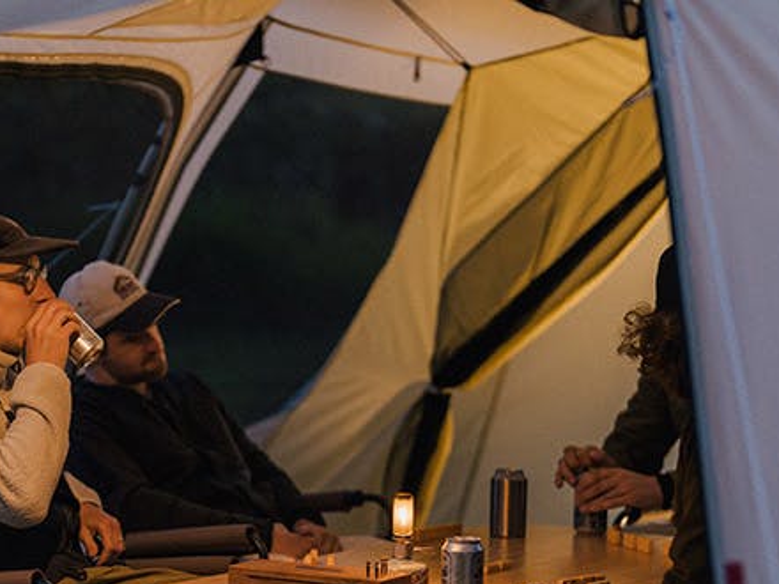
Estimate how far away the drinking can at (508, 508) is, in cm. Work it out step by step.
Endpoints: (509, 468), (506, 540)
True size ≈ 15.8 cm
Size in the image = √((509 − 506)² + (540 − 468)²) = 72 px
Focal length ≈ 1760 px
Depth = focal length × true size ÷ size in the image = 1760 × 15.8 ÷ 72 = 386.2 cm
